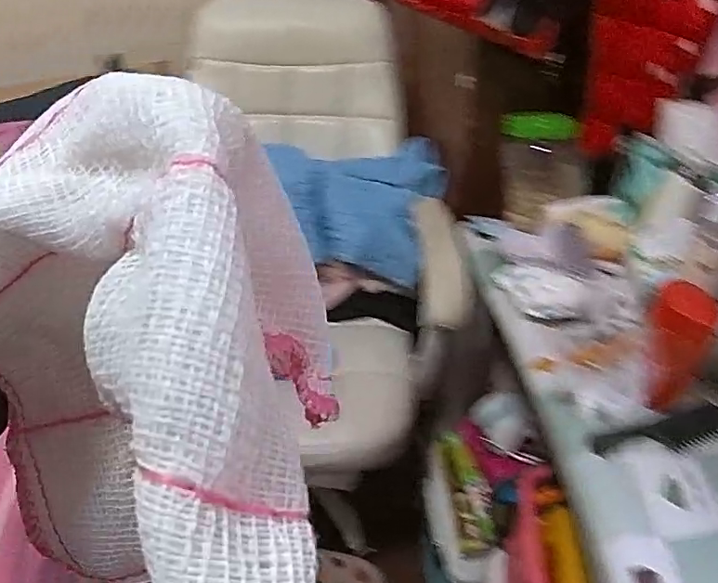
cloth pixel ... (171, 322)
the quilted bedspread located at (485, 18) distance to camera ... No quilted bedspread visible
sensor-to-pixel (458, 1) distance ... 78 cm
